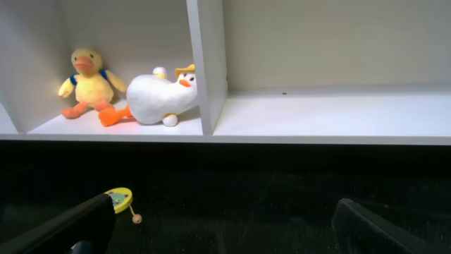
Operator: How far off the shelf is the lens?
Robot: The camera is at 0.163 metres.
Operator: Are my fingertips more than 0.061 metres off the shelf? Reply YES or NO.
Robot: YES
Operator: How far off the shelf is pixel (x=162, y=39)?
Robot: It's 0.107 metres up.
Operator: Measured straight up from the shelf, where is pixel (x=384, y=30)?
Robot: It's 0.095 metres up.
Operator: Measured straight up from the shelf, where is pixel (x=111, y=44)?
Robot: Its height is 0.104 metres.
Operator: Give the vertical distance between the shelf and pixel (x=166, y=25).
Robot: It's 0.130 metres up.
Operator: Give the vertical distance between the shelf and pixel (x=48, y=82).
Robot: Its height is 0.060 metres.
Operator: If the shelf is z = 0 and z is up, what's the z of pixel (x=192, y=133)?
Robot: Its height is 0.000 metres.
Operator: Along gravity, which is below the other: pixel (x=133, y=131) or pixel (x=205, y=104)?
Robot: Pixel (x=133, y=131) is lower.
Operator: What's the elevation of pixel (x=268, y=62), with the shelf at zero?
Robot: It's 0.051 metres up.
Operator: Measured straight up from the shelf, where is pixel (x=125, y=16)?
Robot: Its height is 0.150 metres.
